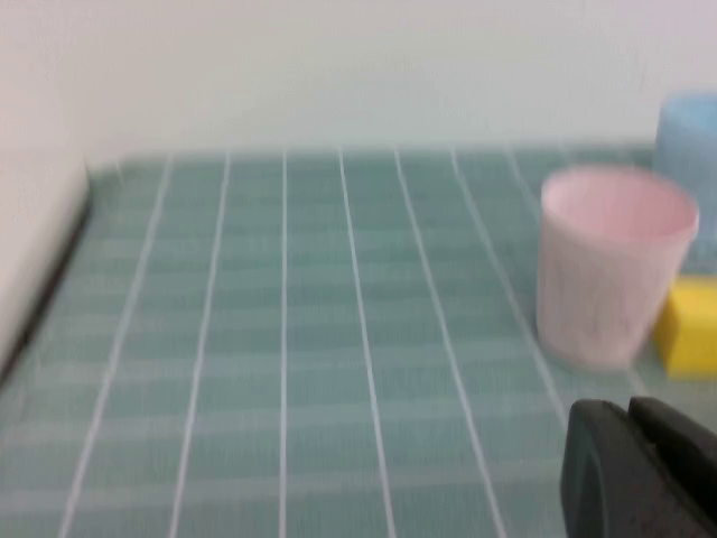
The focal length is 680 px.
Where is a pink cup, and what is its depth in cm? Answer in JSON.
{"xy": [618, 229], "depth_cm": 39.2}
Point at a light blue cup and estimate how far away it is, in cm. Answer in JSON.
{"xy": [686, 146], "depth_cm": 45.2}
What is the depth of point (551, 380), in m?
0.370
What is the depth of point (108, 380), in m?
0.366
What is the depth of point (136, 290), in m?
0.429
